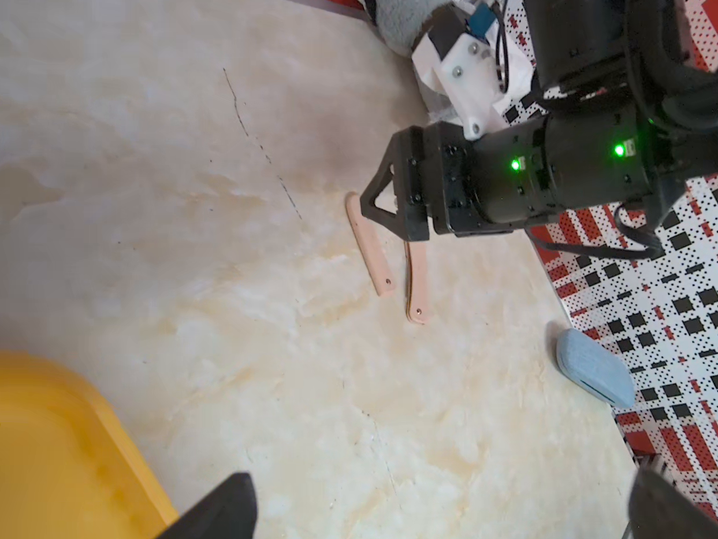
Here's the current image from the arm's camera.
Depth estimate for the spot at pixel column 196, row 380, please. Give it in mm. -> About 282 mm
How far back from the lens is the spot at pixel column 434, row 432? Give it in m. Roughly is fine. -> About 0.35 m
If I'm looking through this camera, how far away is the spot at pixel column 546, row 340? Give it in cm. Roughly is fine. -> About 48 cm
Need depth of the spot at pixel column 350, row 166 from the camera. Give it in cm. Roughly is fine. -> About 42 cm
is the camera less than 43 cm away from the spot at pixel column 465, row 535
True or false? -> True
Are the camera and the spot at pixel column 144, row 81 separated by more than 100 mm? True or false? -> True
